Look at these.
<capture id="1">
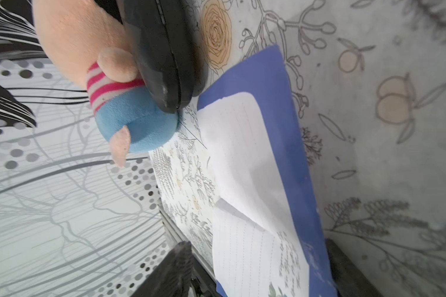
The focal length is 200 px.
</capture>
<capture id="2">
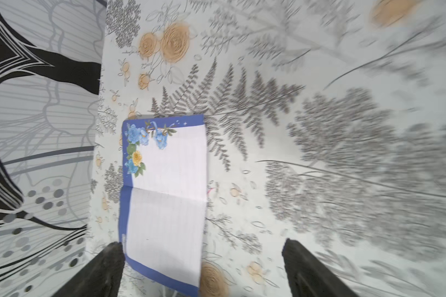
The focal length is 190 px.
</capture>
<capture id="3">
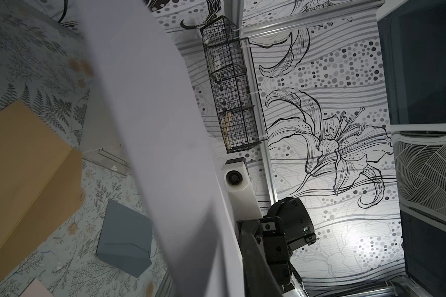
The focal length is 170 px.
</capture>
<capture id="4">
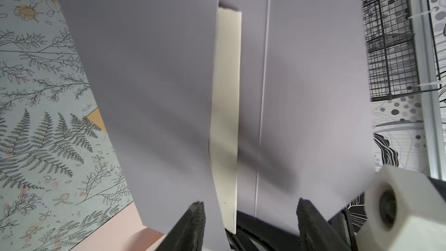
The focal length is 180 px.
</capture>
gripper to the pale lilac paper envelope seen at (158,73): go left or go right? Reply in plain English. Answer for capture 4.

Relative to the gripper, the pale lilac paper envelope seen at (158,73) is on the left.

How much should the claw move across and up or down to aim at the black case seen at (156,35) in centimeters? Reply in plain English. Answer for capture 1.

Before approaching the black case seen at (156,35), the arm must first move 6.0 cm left and 8.4 cm up.

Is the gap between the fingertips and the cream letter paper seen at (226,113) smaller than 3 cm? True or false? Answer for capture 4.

False.

